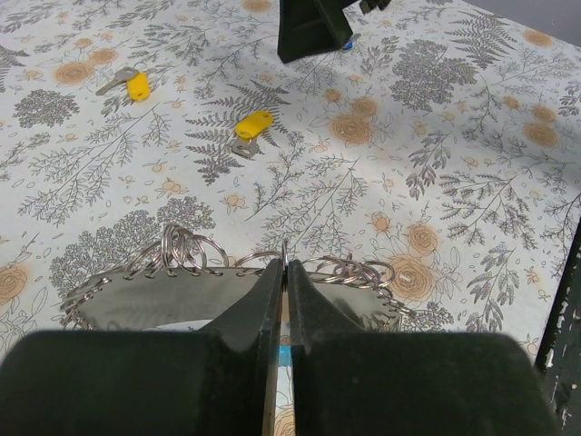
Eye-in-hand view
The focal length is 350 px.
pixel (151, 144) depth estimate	34 centimeters
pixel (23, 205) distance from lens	29 centimeters
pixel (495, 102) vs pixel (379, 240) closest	pixel (379, 240)
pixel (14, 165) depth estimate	32 centimeters
